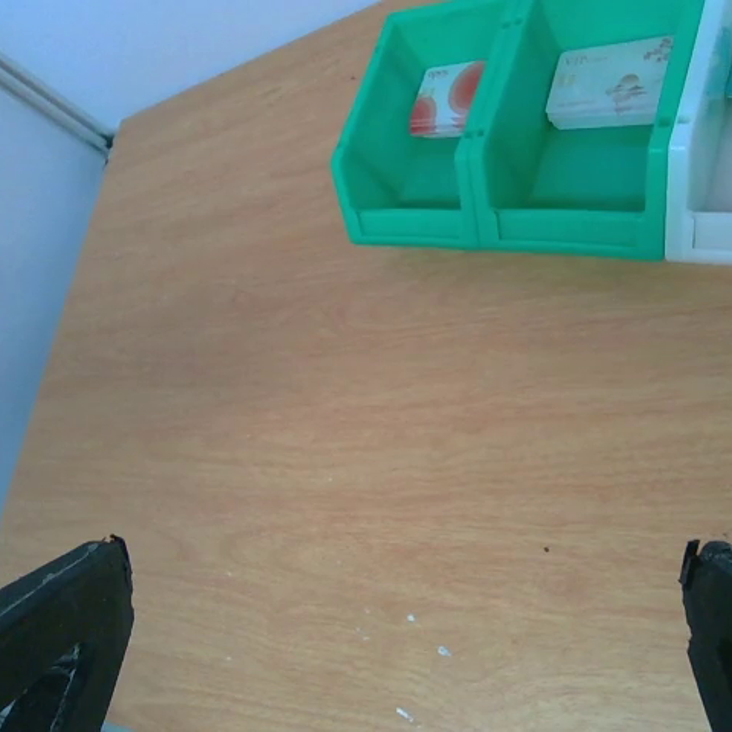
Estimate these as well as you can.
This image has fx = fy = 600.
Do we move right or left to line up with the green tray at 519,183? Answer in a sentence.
The green tray at 519,183 is positioned to the gripper's right.
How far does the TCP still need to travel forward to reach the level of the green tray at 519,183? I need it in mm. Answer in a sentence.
The approach depth from the fingertips to the green tray at 519,183 is about 367 mm.
